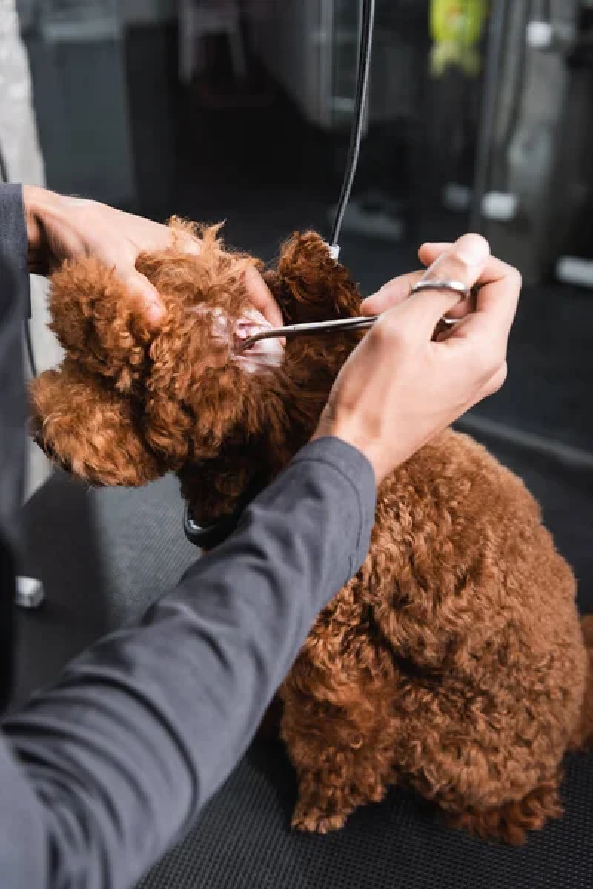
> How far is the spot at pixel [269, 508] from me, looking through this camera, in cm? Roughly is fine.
56 centimeters
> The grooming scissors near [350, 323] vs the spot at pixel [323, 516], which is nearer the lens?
the spot at pixel [323, 516]
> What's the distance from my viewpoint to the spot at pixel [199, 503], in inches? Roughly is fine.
29 inches
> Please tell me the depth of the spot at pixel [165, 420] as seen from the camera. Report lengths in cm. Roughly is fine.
67 centimeters
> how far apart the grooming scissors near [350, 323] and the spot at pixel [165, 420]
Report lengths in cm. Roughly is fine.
12 centimeters
